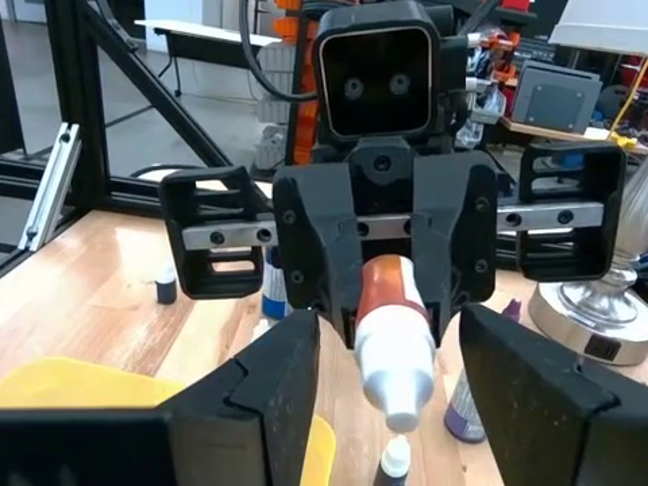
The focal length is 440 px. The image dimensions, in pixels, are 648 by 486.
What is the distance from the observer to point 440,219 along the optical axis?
0.143 metres

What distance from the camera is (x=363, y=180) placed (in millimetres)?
181

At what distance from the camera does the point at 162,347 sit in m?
0.370

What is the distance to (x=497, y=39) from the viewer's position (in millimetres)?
1810

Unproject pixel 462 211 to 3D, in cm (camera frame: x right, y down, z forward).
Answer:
(5.1, -1.2, 15.9)

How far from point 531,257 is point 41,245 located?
1.623 feet

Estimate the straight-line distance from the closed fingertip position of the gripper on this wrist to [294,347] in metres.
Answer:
0.037

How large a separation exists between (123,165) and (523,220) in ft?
8.297

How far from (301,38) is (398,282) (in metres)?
2.392

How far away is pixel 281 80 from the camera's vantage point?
244.5 centimetres

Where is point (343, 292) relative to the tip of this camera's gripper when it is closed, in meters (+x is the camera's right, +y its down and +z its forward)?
(-0.011, -0.005, 0.018)

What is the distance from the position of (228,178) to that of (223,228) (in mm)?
23

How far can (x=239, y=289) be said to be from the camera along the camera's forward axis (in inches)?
7.83

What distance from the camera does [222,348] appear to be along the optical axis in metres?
0.376

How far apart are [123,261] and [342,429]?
30.1 centimetres

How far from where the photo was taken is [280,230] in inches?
6.77

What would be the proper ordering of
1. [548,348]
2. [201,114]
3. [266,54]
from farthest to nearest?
[201,114]
[266,54]
[548,348]

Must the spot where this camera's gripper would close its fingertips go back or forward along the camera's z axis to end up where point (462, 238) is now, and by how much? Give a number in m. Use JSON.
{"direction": "forward", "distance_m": 0.055}

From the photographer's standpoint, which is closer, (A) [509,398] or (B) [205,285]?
(A) [509,398]

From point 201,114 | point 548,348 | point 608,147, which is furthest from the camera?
point 201,114

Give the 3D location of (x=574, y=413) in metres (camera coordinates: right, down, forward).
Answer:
(0.036, 0.024, 0.059)

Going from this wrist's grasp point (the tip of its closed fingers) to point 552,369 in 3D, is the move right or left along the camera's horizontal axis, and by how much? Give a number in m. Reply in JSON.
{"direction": "right", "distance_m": 0.020}

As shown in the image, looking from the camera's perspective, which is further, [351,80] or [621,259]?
[621,259]

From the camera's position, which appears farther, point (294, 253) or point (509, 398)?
point (294, 253)

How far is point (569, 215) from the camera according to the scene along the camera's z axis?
0.574 ft

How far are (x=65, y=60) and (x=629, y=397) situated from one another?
0.582 m

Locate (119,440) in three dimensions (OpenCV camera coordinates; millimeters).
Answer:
(-16, 16, 36)
